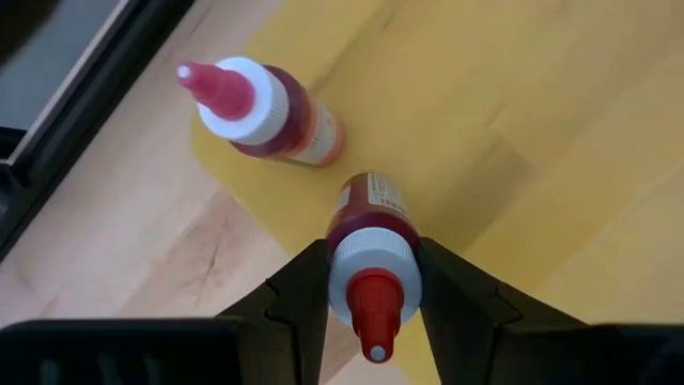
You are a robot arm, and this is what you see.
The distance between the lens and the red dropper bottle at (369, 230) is 0.10 m.
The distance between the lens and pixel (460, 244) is 0.19 m.
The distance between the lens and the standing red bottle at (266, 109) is 0.11 m.
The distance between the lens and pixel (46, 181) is 0.23 m.
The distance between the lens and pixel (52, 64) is 0.24 m.
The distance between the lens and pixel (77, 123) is 0.22 m.
